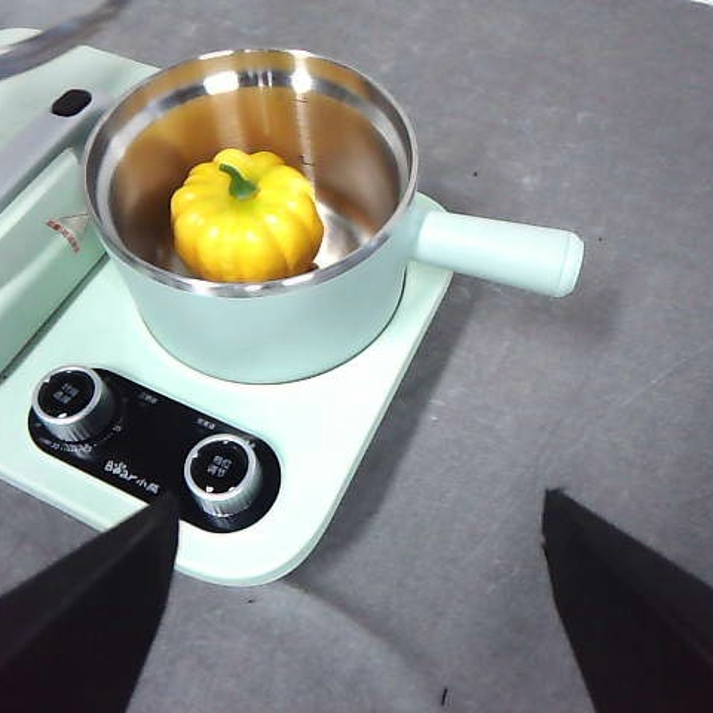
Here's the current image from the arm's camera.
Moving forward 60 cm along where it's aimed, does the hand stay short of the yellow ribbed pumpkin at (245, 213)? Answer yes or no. No
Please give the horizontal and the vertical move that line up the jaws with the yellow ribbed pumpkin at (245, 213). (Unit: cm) The gripper is lined up with the yellow ribbed pumpkin at (245, 213) once it moves 5.8 cm left and 1.5 cm up.
